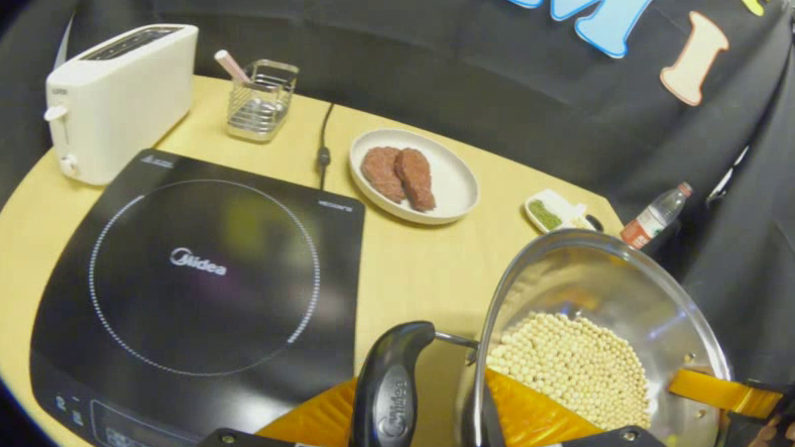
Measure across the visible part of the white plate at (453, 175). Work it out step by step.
Physical size ~ 21.9 cm
Edges: (351, 146), (473, 207)
Size in pixels = sqrt((473 - 351)**2 + (207 - 146)**2) = 136 px
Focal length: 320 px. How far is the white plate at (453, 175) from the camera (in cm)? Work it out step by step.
Depth = focal length * physical size / size in pixels = 320 * 21.9 / 136 = 51.5 cm
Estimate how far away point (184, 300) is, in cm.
19.1
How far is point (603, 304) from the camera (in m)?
0.244
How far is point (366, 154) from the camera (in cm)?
47.5
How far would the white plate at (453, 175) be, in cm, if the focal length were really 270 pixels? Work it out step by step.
Depth = focal length * physical size / size in pixels = 270 * 21.9 / 136 = 43.5 cm
